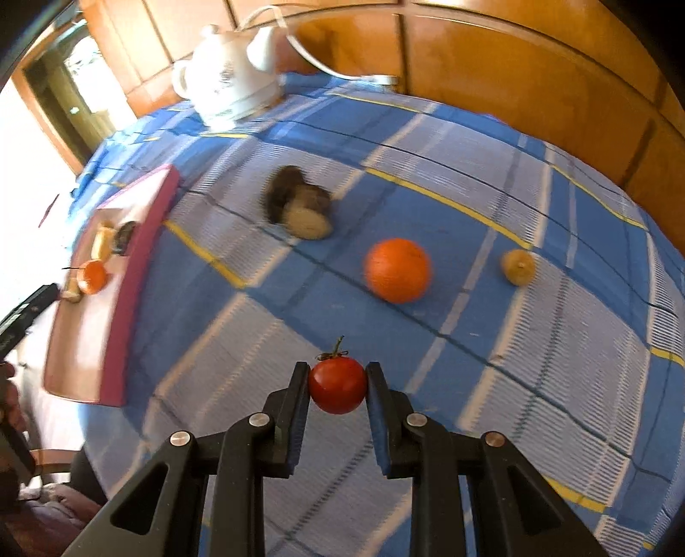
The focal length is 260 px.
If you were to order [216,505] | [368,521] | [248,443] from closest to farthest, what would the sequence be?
[216,505] < [248,443] < [368,521]

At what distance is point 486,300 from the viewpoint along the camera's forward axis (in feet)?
0.526

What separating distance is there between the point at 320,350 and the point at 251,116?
1.257 feet

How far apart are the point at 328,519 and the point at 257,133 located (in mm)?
399

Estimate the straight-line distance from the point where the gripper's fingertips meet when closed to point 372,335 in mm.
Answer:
42

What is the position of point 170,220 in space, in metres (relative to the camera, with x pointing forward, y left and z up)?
(0.243, 0.186, 0.088)

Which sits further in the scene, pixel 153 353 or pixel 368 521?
pixel 153 353

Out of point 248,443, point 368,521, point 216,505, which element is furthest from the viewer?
point 368,521

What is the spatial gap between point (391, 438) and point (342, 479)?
81 millimetres

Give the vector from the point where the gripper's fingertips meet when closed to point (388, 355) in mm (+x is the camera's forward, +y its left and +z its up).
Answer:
(26, -30, 2)

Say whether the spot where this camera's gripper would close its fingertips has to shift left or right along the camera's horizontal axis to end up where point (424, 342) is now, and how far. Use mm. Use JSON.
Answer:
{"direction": "right", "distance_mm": 53}

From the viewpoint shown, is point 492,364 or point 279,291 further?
point 279,291

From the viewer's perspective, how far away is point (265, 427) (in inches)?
2.85

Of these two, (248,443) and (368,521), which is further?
(368,521)

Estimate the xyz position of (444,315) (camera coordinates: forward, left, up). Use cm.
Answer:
(16.1, -7.0, -1.0)

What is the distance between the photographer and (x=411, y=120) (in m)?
0.264

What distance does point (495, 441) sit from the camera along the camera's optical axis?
6.3 centimetres

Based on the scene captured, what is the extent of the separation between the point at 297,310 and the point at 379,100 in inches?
13.11

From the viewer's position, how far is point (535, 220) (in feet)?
0.586

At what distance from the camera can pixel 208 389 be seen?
0.157 m

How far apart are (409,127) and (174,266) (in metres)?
0.297

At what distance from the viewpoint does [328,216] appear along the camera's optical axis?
0.184 meters

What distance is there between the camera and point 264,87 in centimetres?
30.1

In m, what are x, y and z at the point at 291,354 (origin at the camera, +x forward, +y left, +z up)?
(0.163, 0.029, -0.035)

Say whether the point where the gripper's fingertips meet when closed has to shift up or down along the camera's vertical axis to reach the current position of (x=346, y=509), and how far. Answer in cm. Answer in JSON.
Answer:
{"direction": "down", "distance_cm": 8.3}

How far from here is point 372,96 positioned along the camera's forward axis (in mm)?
309

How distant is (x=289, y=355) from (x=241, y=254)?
3.75 inches
